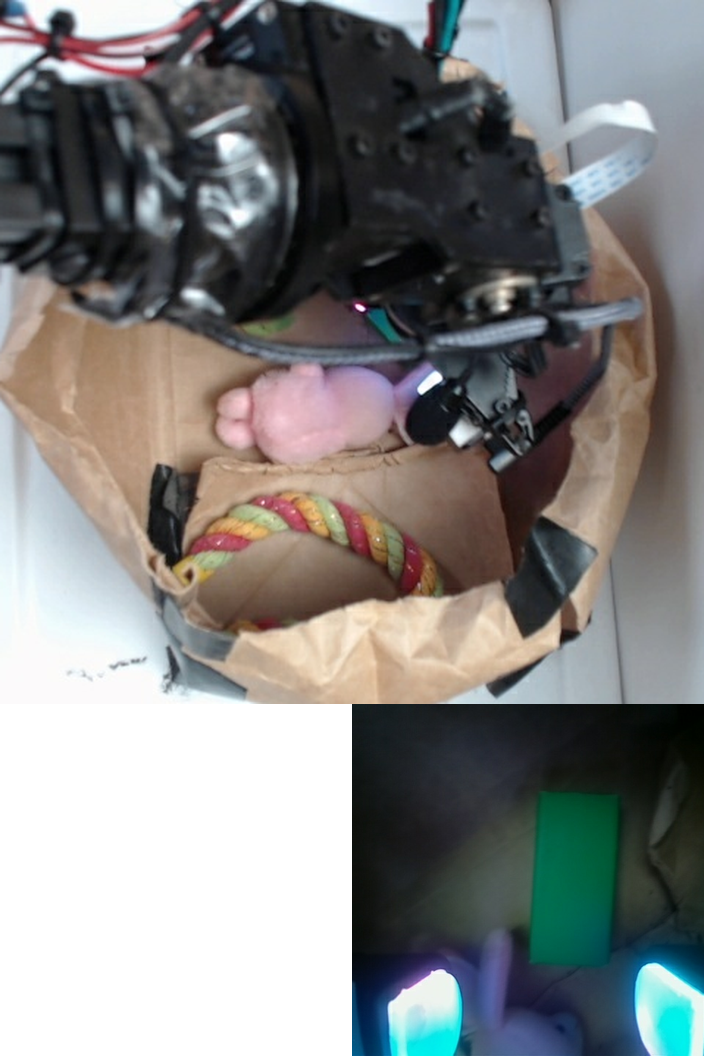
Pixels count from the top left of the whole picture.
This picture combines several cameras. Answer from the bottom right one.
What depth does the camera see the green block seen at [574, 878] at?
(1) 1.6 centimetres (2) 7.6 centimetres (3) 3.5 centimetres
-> (2)
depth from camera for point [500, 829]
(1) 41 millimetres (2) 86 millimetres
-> (2)
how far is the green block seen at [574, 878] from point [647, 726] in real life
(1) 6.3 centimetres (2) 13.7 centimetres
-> (1)
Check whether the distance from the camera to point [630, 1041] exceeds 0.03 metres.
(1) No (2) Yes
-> (2)
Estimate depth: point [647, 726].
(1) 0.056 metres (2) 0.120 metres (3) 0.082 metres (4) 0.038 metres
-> (3)
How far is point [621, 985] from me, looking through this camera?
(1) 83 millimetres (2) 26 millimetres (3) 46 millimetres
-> (1)
